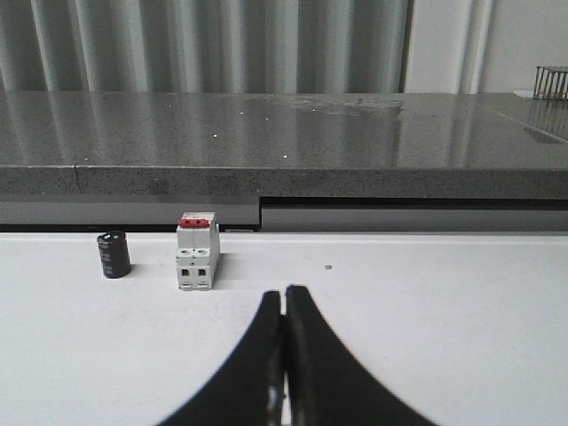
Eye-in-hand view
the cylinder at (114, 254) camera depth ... 18.9 inches
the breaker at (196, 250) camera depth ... 18.2 inches
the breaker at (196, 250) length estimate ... 3.3 inches
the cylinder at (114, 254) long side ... 2.1 inches
